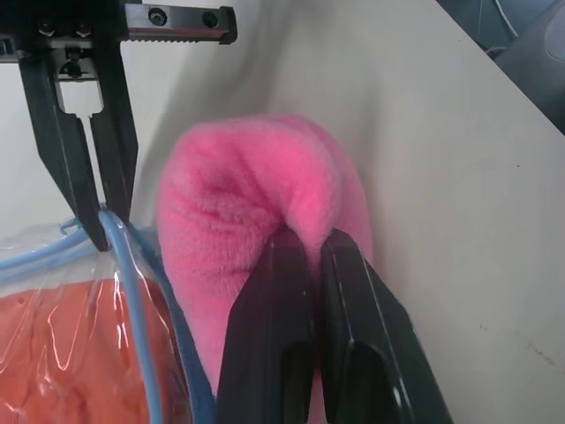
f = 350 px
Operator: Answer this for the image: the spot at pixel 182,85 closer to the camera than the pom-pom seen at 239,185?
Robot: No.
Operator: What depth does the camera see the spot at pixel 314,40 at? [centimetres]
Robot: 20.7
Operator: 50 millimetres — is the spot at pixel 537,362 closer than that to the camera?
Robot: No.
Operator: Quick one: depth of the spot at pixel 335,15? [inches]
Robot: 8.2
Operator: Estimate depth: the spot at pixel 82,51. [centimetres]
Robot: 12.6
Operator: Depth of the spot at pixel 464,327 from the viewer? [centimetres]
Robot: 12.3
